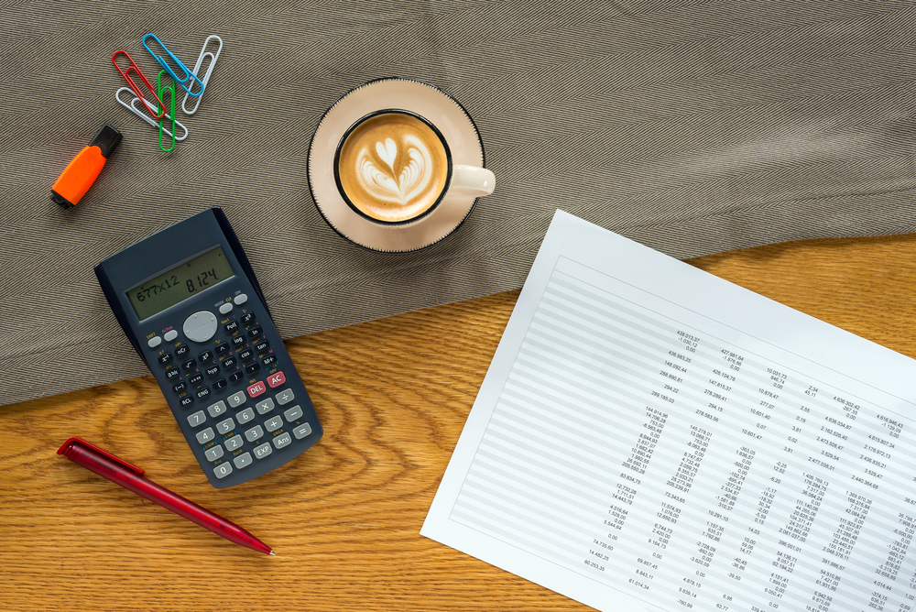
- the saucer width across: 10.2 centimeters
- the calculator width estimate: 7.6 centimeters
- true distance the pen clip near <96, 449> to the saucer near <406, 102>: 28.4 centimeters
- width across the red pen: 1.1 centimeters
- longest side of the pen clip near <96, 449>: 5.2 centimeters
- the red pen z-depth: 39.8 centimeters
